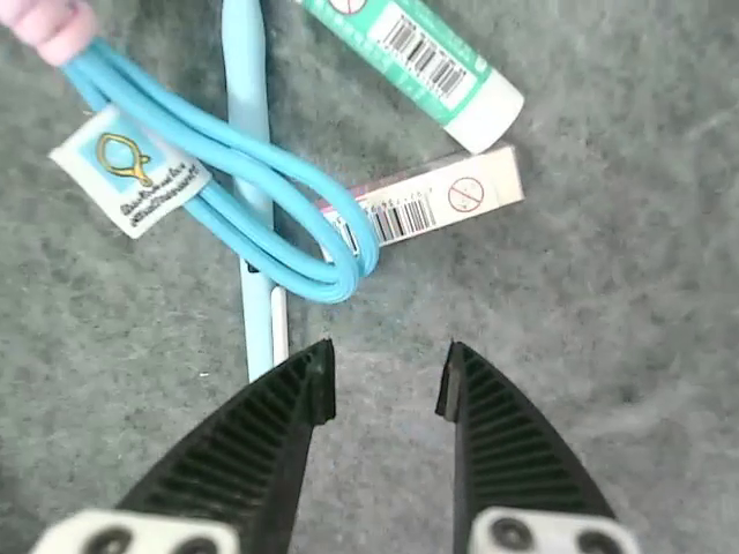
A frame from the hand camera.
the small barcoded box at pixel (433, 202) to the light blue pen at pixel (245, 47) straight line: 64 mm
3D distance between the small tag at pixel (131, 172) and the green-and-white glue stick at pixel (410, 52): 78 mm
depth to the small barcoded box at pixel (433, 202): 145 mm
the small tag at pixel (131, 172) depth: 136 mm
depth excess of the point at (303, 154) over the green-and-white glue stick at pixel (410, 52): 26 mm
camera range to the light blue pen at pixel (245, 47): 136 mm
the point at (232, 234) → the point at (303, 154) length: 31 mm
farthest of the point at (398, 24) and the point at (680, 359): The point at (680, 359)
